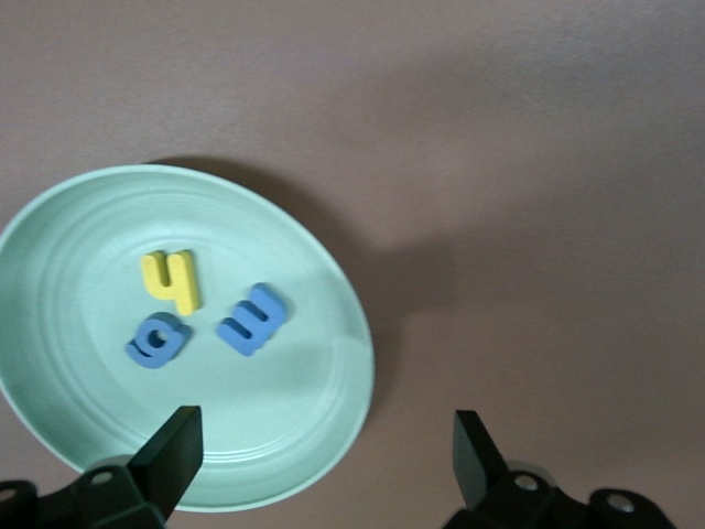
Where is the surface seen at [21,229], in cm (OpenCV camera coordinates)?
(-15.7, -1.8, 19.8)

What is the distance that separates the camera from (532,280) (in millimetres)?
222

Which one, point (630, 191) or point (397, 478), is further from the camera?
point (397, 478)

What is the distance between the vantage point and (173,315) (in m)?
0.233

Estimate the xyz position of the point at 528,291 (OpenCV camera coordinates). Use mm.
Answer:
(91, 12, 224)

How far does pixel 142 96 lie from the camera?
199 millimetres

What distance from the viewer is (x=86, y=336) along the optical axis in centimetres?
23.9

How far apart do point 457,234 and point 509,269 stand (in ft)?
0.111

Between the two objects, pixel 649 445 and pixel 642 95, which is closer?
pixel 642 95

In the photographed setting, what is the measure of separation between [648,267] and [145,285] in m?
0.258

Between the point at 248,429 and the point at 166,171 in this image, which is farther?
the point at 248,429

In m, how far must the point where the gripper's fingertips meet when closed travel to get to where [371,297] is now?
0.082

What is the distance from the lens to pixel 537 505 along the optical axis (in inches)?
3.79

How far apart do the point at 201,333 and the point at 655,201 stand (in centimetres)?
24.4

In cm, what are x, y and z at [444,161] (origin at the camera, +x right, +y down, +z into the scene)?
(4.2, -5.1, 20.4)

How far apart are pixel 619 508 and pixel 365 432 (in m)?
0.180

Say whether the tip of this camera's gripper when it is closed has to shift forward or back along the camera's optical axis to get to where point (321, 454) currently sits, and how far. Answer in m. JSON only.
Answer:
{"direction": "forward", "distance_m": 0.074}

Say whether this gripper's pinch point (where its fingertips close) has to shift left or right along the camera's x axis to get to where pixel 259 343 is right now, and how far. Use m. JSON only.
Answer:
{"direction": "left", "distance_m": 0.041}

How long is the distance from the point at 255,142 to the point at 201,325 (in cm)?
10.3

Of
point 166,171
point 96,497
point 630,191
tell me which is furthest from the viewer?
point 630,191

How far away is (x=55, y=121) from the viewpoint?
20.5cm

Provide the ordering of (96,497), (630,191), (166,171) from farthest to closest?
(630,191) > (166,171) > (96,497)

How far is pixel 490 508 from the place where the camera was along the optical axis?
92 mm

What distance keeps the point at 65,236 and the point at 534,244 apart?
9.33 inches

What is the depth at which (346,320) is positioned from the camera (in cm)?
21.6

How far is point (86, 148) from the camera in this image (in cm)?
20.8

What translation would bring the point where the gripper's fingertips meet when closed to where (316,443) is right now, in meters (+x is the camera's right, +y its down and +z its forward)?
(-0.012, 0.037, 0.078)
